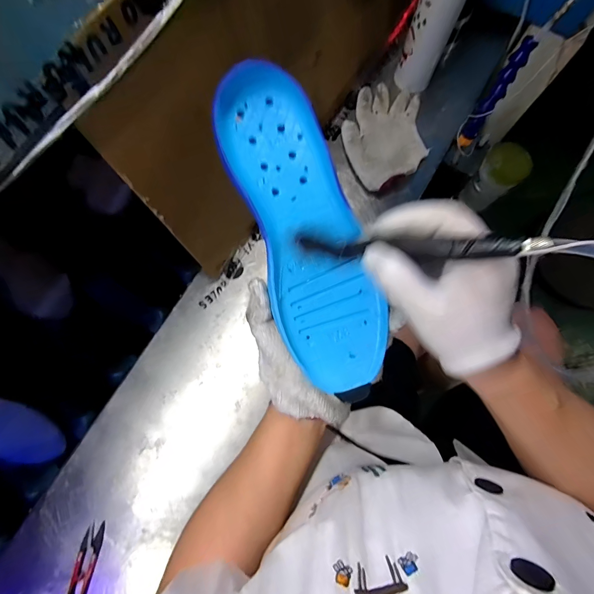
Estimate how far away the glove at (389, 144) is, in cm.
54.4
